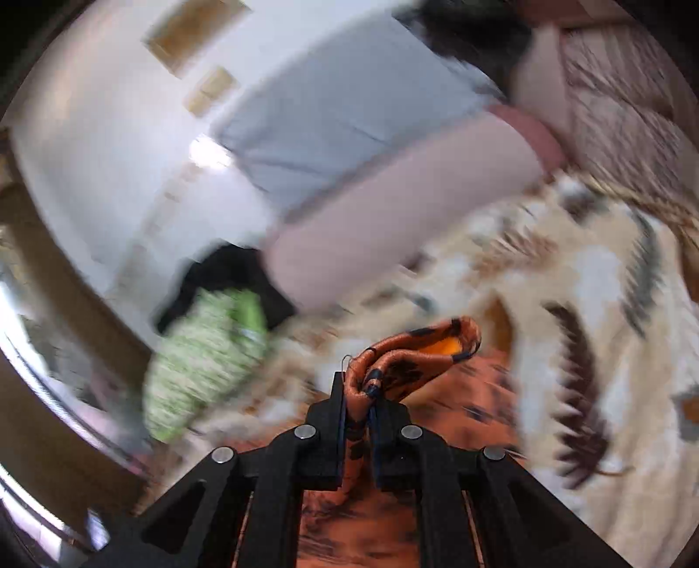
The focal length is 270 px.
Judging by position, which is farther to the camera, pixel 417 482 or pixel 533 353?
pixel 533 353

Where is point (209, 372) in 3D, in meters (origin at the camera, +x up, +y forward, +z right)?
(-0.145, 0.515, -0.318)

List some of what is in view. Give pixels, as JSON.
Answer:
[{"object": "white wall", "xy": [131, 131]}]

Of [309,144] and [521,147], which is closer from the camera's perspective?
[521,147]

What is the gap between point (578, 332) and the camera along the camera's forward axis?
20.8 centimetres

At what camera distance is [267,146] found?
0.551 meters

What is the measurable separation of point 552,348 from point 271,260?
573 mm

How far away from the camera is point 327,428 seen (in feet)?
0.279

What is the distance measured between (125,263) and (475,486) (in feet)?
4.478

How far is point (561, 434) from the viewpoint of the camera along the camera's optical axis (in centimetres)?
16.0

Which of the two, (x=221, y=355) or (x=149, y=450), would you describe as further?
(x=149, y=450)

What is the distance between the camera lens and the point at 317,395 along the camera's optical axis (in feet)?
1.321

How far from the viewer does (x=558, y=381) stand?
0.197 m

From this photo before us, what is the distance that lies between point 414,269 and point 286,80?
1.863ft

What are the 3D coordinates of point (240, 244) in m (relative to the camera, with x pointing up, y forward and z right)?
(0.214, 0.840, -0.389)

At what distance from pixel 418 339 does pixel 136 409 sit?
1323mm

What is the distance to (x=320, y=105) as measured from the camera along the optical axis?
0.493 m

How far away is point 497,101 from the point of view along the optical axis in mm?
421
